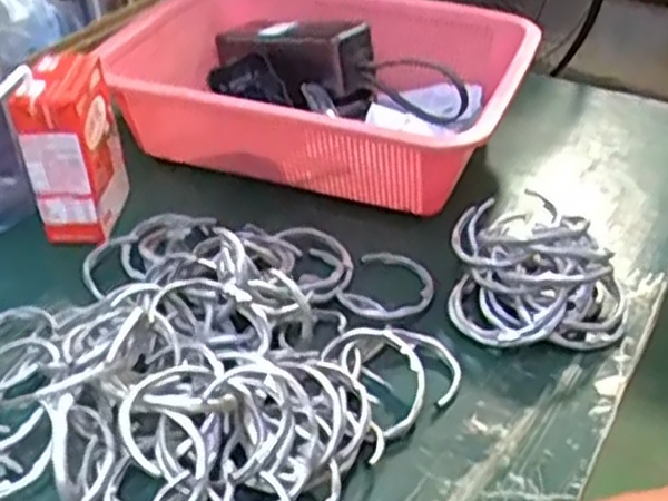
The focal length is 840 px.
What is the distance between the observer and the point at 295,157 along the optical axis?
565mm

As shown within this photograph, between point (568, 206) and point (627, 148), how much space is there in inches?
2.75

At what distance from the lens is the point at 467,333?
0.48 metres

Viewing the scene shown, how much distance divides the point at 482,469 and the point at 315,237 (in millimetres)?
196

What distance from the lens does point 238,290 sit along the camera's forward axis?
1.464 ft

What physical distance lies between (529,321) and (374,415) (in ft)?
0.36

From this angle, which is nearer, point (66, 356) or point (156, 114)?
point (66, 356)

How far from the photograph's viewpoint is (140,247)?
532 mm

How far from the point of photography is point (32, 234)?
58.1 centimetres

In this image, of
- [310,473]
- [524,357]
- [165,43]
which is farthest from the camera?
[165,43]

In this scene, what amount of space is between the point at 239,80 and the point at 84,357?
0.30 meters

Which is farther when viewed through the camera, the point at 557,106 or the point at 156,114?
the point at 557,106

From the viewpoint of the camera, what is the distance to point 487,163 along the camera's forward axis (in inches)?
24.49

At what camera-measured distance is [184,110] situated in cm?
56.8

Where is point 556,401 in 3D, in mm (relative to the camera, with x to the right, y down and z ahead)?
(119, 81, 445)

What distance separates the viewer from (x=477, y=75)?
0.66m

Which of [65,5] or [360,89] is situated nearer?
[360,89]

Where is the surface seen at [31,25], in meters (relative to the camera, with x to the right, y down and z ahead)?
(-0.259, -0.193, 0.723)

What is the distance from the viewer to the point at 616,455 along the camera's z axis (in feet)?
4.14

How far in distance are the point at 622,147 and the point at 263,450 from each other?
39.9 cm

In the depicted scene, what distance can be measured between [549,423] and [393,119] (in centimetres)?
27.4

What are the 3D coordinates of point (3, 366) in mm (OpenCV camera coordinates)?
(-181, 64, 463)

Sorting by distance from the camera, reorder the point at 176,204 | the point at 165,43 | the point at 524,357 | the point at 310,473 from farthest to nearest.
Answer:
the point at 165,43 > the point at 176,204 > the point at 524,357 > the point at 310,473
